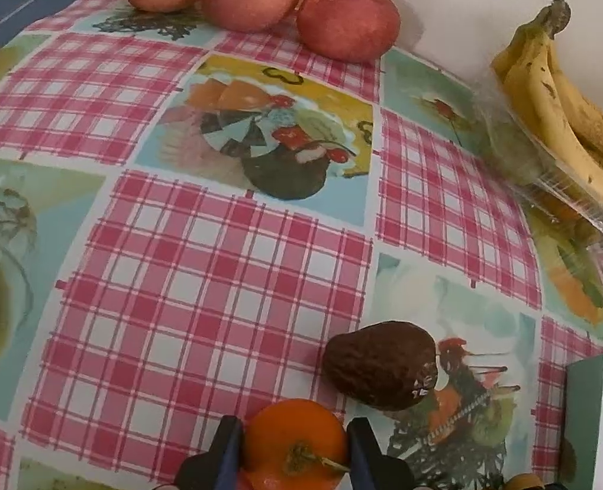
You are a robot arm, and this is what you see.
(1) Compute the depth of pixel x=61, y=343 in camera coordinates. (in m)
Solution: 0.113 m or so.
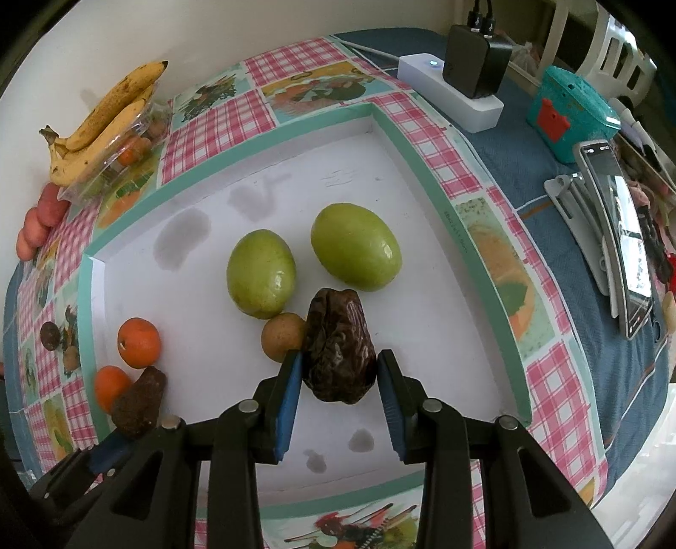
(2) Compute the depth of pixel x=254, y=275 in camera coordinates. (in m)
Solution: 0.125 m or so.
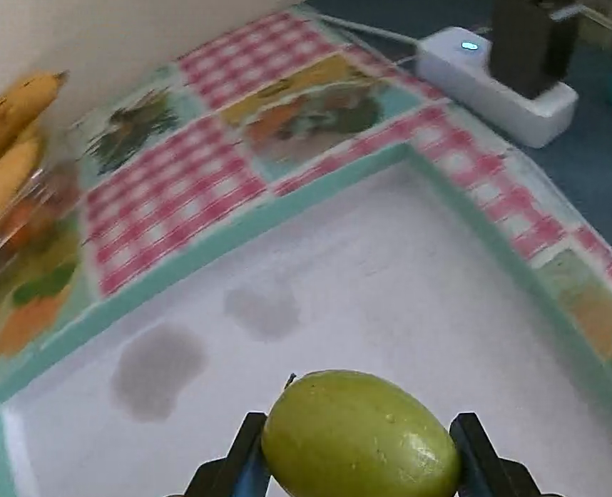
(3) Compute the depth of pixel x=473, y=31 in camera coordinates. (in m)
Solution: 0.344 m or so.
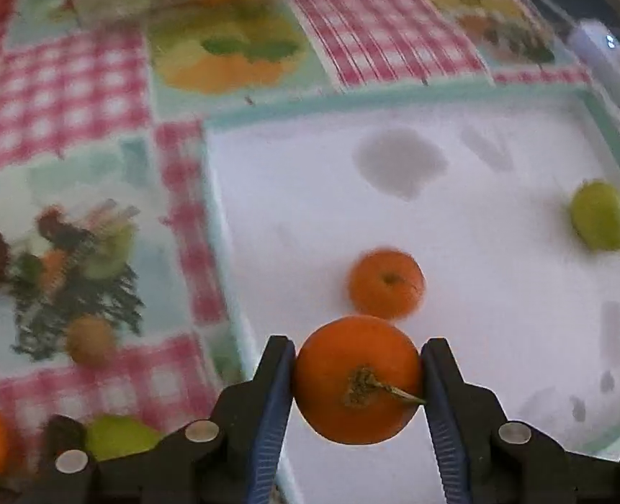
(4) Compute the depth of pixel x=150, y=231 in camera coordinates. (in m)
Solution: 0.231 m or so.
